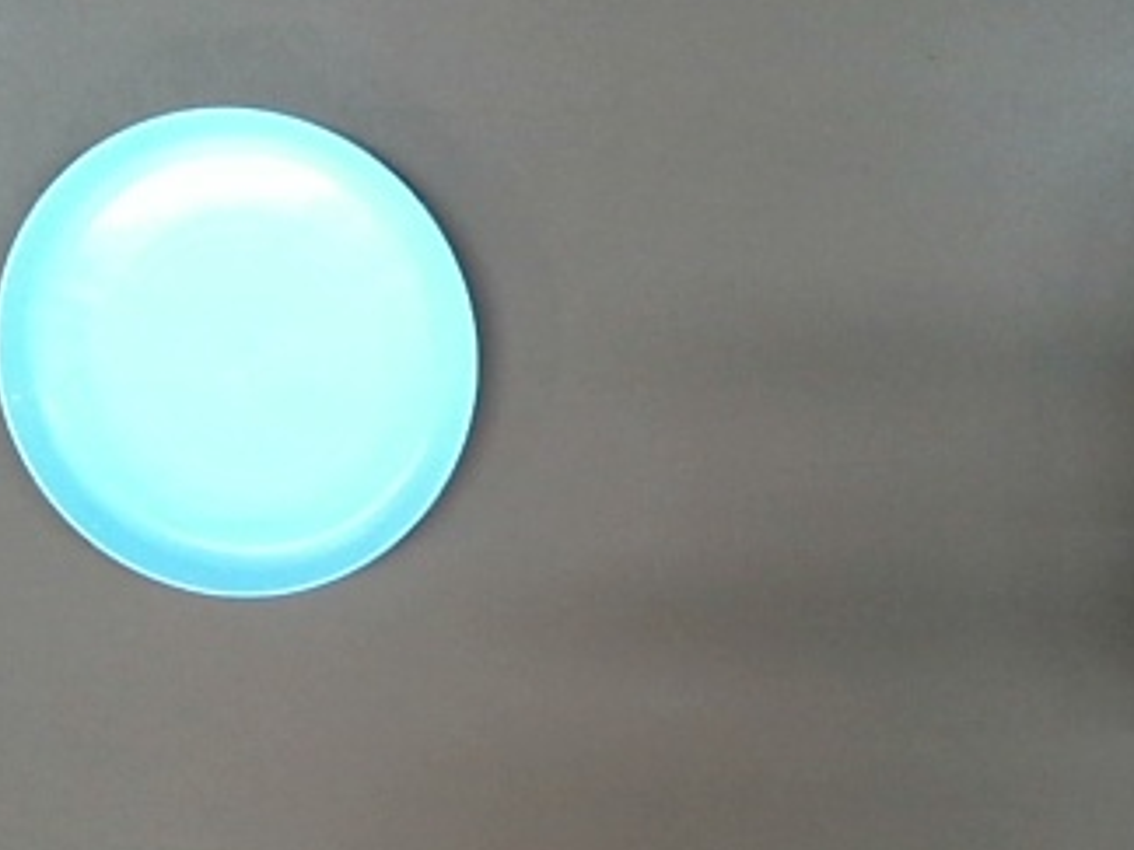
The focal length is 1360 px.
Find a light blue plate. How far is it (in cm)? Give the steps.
Pixel: (229, 316)
Endpoints: (60, 177), (409, 526)
Apparent size = √((409 - 60)² + (526 - 177)²) = 494 px
Real size ≈ 18.3 cm
Depth = focal length × real size / apparent size = 1360 × 18.3 / 494 = 50.4 cm
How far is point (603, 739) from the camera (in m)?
0.578
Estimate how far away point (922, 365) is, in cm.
53.4
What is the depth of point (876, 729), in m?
0.577
